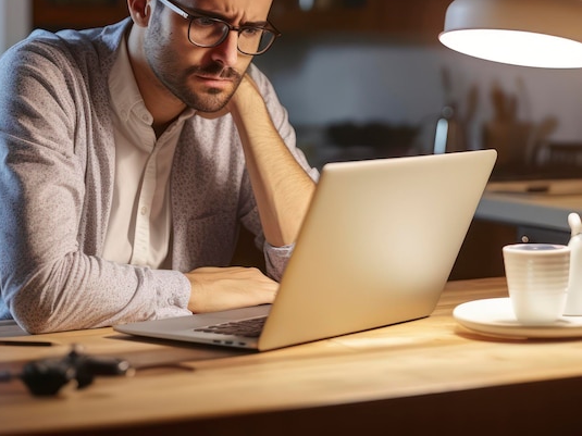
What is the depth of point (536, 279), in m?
2.040
